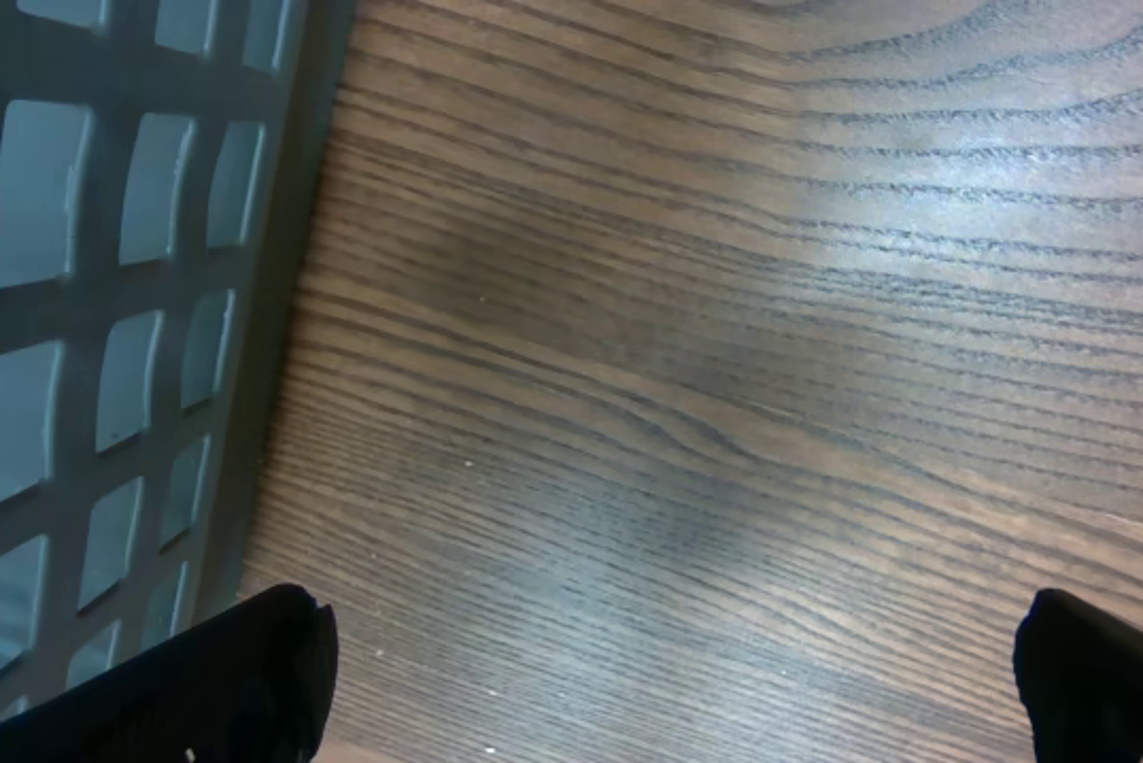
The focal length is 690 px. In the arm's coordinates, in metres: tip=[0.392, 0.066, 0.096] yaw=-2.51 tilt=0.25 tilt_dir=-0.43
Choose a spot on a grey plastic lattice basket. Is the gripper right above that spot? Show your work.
Grey plastic lattice basket: at (151, 103)
Spot straight below the gripper: (693, 417)
Gap right in the picture ~ -0.081 m
Gap up in the picture ~ 0.072 m
Picture right, in the arm's axes = (cos(yaw), sin(yaw)) = (cos(-2.51), sin(-2.51)) = (-0.807, -0.590)
Picture up, in the arm's axes = (-sin(yaw), cos(yaw)) = (0.590, -0.807)
Move = gap right * picture right + gap up * picture up = -0.081 * (-0.807, -0.590) + 0.072 * (0.590, -0.807) = (0.108, -0.010) m
Goal = tip + move = (0.392, 0.066) + (0.108, -0.010) = (0.500, 0.056) m
Distance to move = sqrt(0.108**2 + (-0.010)**2) = 0.108 m
Lined up (within 0.02 m)? 0.108 >= 0.02, so no
